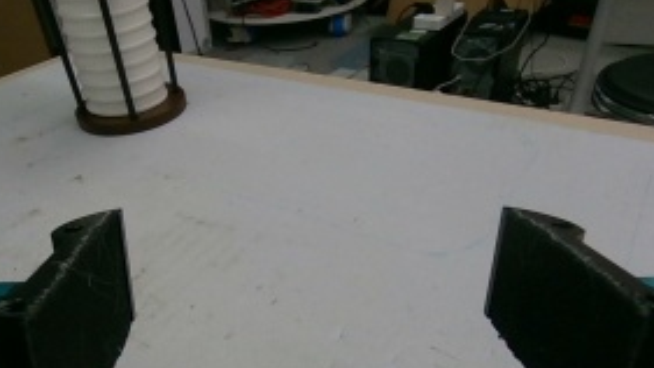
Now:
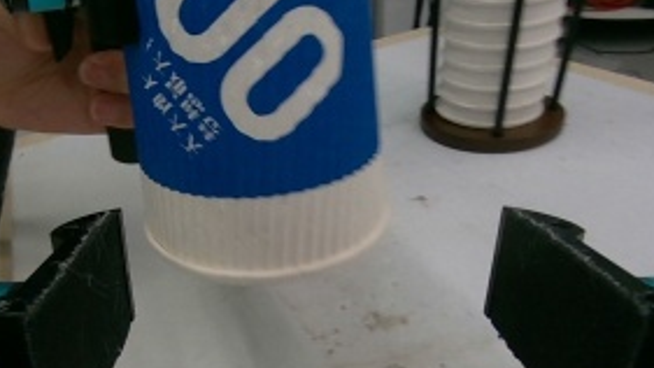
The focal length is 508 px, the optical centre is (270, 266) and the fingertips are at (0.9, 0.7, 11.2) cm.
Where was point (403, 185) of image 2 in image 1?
[66, 171]
